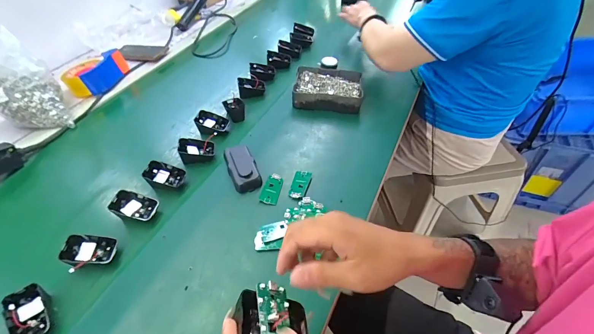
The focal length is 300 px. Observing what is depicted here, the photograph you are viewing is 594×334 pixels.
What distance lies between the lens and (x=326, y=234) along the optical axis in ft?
0.918

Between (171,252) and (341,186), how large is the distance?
323mm

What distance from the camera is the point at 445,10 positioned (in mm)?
595

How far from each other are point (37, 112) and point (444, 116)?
960mm

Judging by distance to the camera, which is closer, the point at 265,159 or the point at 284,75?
the point at 265,159

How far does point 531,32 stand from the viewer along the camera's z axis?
591 mm

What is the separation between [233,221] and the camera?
50.2 cm

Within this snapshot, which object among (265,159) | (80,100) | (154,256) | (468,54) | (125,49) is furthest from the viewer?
(125,49)

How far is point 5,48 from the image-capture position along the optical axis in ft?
1.870

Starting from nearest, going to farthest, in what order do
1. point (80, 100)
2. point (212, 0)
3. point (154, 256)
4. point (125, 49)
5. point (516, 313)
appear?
point (516, 313) < point (154, 256) < point (80, 100) < point (125, 49) < point (212, 0)

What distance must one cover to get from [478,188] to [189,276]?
0.862 meters

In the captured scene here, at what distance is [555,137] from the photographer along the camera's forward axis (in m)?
1.136

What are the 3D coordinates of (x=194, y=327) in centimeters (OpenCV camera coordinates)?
(-13.6, 21.2, 39.7)

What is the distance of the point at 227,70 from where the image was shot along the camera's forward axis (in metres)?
1.010

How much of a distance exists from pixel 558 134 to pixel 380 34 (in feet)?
3.119

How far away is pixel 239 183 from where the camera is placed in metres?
0.536

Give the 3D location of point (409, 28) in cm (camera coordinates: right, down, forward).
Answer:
(24.6, -30.2, 65.8)

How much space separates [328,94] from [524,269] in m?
0.488

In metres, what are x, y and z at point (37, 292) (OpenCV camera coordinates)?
(-0.352, 0.171, 0.409)

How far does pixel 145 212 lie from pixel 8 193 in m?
0.364

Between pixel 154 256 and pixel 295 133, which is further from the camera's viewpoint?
pixel 295 133

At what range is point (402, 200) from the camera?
1355 mm

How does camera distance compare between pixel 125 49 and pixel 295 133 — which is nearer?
pixel 295 133
